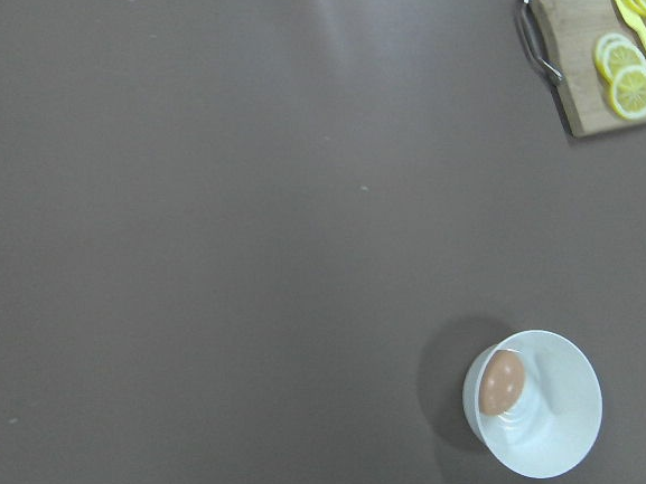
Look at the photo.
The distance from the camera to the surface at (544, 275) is 50.2 centimeters.
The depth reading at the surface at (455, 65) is 52.2 centimeters.
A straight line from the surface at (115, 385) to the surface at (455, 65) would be 42.7 centimeters long.
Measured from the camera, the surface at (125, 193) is 42.6 centimeters away.
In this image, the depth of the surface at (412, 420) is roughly 44.6 centimeters.
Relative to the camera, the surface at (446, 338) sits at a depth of 46.7 centimeters.
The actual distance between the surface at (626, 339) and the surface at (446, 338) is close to 19.4 centimeters.
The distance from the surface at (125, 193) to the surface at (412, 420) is 30.6 centimeters.
